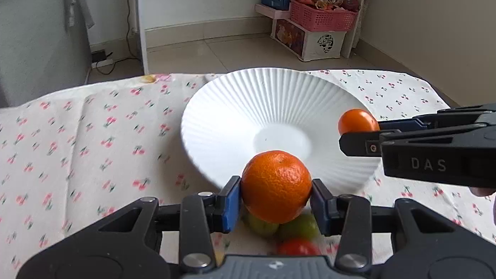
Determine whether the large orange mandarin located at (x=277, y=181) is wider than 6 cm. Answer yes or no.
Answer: No.
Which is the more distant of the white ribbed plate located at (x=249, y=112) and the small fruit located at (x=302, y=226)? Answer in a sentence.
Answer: Of the white ribbed plate located at (x=249, y=112) and the small fruit located at (x=302, y=226), the one sitting further away is the white ribbed plate.
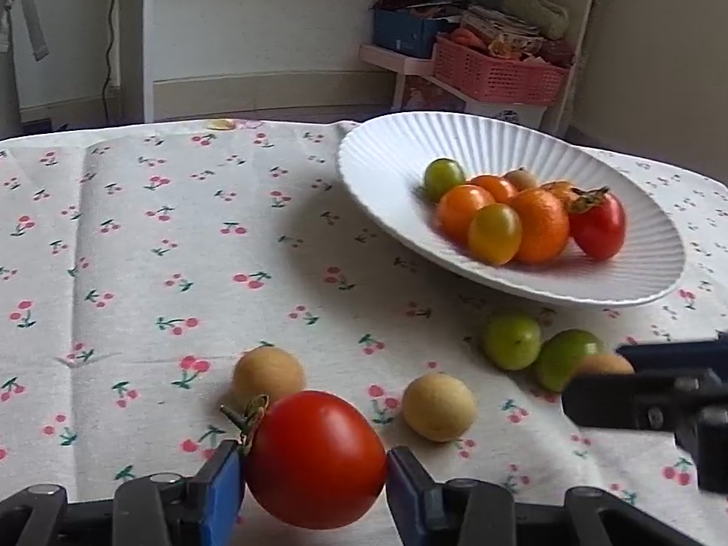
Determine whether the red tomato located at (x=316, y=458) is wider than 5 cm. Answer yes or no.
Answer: No.
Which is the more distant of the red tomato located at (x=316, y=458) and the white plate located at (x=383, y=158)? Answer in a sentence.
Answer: Of the red tomato located at (x=316, y=458) and the white plate located at (x=383, y=158), the one sitting further away is the white plate.
